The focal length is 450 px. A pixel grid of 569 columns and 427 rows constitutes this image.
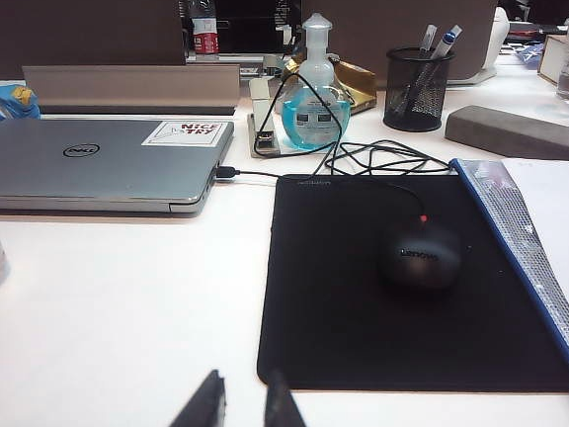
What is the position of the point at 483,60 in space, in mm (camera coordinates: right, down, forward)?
(345, -265, 780)

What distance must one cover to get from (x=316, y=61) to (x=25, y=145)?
0.366 m

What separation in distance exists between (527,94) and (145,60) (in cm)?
67.1

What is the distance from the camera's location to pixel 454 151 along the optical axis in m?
0.572

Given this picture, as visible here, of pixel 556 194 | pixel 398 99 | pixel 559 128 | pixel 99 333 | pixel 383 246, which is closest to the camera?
pixel 99 333

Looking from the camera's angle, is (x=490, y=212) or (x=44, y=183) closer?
(x=490, y=212)

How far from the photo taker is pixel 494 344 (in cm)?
28.9

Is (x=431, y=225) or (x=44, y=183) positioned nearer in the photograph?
(x=431, y=225)

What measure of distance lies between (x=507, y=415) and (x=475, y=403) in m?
0.017

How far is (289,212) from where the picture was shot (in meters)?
0.439

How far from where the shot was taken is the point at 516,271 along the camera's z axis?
34.4cm

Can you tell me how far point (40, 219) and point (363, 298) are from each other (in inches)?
12.50

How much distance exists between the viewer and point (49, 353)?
0.294m

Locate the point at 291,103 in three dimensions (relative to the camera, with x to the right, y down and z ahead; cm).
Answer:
(0.9, -13.8, 56.1)

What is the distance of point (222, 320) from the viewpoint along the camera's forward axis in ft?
1.037

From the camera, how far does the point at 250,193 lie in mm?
482

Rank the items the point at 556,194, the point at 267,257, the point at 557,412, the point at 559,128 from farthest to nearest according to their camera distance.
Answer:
the point at 559,128 > the point at 556,194 > the point at 267,257 > the point at 557,412

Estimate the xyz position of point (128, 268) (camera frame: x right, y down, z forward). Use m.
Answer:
(-0.127, 0.045, 0.370)

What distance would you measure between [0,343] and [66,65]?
63.9cm

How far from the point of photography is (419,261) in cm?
32.4

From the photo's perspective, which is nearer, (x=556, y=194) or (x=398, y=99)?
(x=556, y=194)

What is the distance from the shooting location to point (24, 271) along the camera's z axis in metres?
0.369

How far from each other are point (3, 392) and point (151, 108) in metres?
0.580
